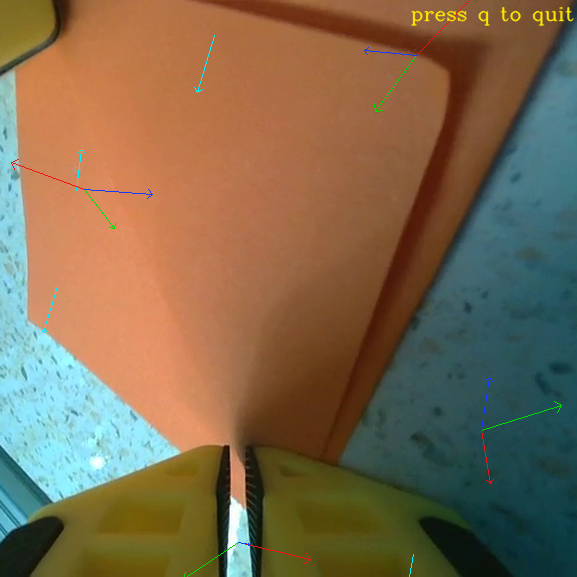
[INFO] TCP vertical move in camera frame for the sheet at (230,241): up
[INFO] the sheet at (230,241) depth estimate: 8 cm
